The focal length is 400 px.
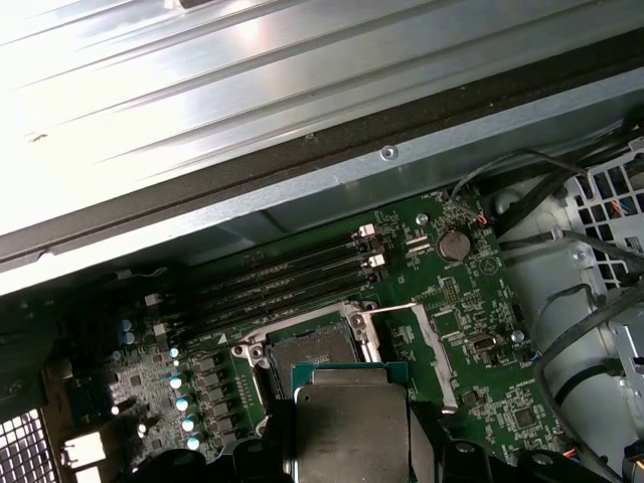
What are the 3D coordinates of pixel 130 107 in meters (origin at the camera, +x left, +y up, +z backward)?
(0.149, 0.109, -0.306)

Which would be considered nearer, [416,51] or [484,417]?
[484,417]

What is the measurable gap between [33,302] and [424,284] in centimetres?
23.3

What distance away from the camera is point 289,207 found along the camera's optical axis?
0.629ft

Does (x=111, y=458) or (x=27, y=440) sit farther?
(x=111, y=458)

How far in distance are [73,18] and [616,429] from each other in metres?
0.506

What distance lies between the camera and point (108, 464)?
0.817 feet

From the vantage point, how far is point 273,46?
306 mm

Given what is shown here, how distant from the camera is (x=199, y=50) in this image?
12.12 inches

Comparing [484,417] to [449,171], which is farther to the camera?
[484,417]

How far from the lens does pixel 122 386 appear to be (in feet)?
0.892

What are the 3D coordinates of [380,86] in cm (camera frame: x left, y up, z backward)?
(-4.5, 12.2, -30.2)

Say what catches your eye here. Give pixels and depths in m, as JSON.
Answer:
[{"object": "cpu", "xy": [347, 424], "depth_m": 0.141}]

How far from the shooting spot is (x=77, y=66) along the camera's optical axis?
0.311 metres

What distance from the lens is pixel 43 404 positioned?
0.785ft

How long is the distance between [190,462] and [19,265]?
8.3 cm

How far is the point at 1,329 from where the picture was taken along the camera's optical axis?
195 millimetres

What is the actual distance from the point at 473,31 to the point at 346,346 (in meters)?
0.255
